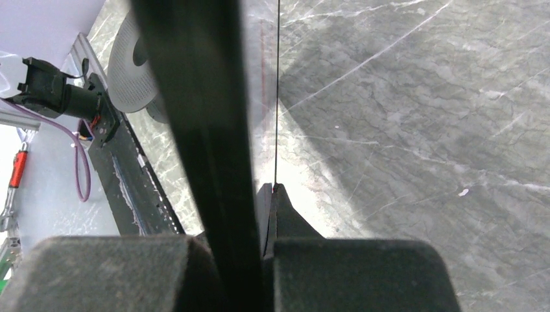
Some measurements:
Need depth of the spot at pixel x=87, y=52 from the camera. Roughly 0.696 metres.
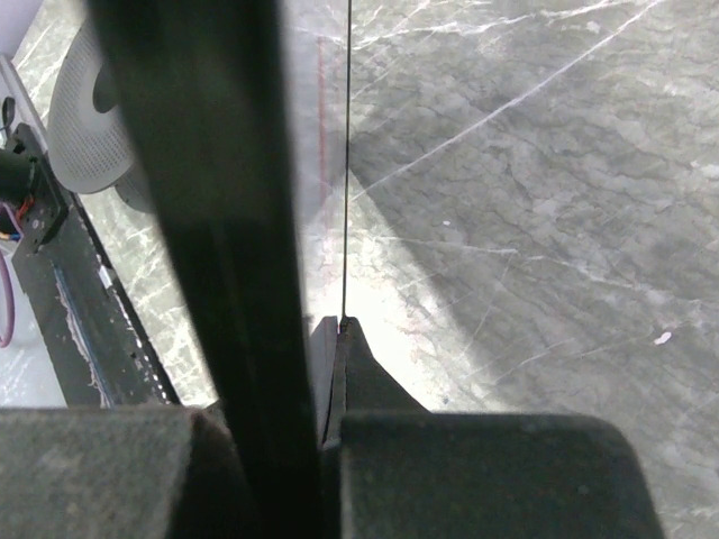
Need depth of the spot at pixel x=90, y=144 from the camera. Roughly 0.416 metres.
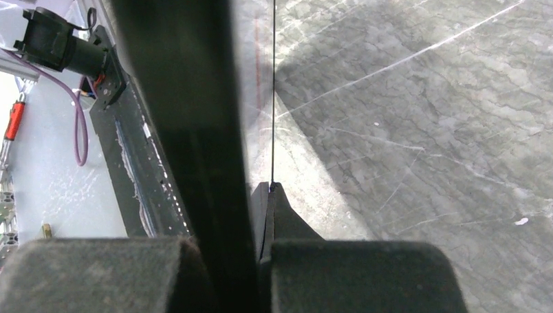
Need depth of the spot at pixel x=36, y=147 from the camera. Roughly 0.720 metres.
